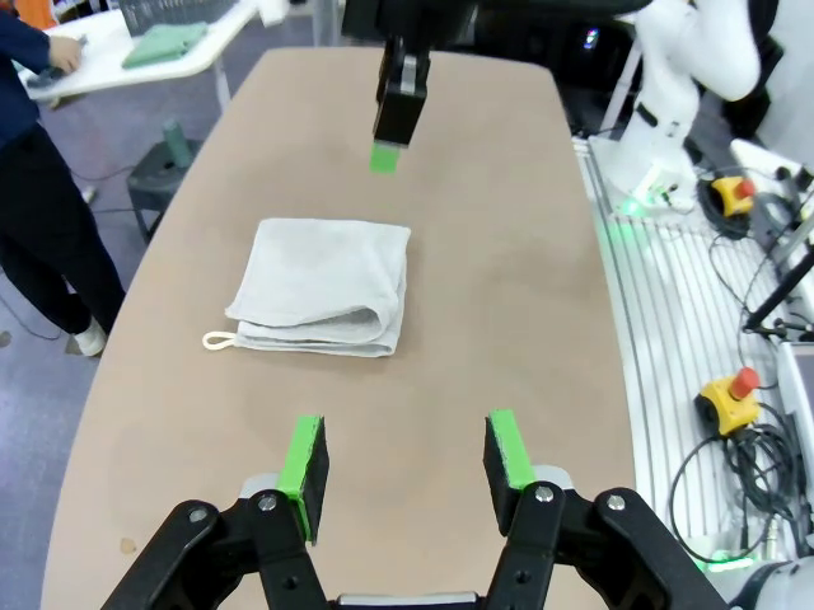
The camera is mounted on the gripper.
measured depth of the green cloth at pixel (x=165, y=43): 84.3cm
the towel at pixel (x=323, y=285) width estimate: 19.1cm
